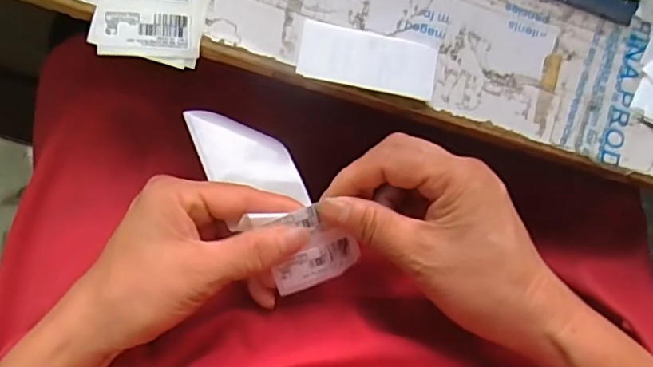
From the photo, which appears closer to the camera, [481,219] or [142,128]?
[481,219]

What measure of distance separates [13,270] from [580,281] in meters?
0.376

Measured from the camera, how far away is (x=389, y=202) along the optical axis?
12.01 inches

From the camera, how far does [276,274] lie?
0.300 meters

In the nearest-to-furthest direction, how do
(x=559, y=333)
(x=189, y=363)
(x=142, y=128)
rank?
(x=559, y=333) → (x=189, y=363) → (x=142, y=128)

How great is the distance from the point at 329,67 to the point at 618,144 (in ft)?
0.611

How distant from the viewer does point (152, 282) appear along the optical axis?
0.255 meters

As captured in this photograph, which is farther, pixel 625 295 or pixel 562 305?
pixel 625 295

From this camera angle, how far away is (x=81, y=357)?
0.254m

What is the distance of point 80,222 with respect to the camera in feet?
1.135

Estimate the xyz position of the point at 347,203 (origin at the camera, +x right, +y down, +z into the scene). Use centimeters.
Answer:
(1.1, 1.0, 28.0)

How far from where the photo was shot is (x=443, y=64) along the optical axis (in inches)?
12.42

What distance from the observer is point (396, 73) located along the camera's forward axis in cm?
30.5

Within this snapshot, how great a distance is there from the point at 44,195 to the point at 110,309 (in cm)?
13.2

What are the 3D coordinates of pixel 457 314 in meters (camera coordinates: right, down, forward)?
(0.063, 0.063, 0.256)

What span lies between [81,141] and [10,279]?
10.2 centimetres

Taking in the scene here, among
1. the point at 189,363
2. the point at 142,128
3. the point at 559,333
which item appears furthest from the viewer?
the point at 142,128

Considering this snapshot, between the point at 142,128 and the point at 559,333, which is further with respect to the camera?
the point at 142,128

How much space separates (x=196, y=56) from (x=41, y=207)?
0.150 meters

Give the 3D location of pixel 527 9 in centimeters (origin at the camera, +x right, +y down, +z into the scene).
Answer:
(12.2, -10.6, 32.4)

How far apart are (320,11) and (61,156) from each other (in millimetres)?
191

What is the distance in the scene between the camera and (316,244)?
29.7cm

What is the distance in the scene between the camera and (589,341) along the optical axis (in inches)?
9.61
